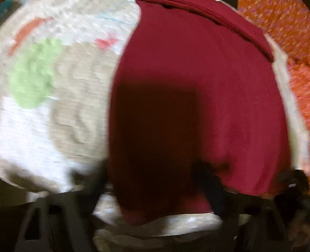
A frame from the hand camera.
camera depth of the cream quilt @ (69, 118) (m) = 0.10
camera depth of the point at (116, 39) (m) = 0.13
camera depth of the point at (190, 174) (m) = 0.12
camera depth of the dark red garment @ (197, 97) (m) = 0.13
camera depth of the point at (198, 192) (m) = 0.12
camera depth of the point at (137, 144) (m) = 0.11
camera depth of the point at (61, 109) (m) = 0.10
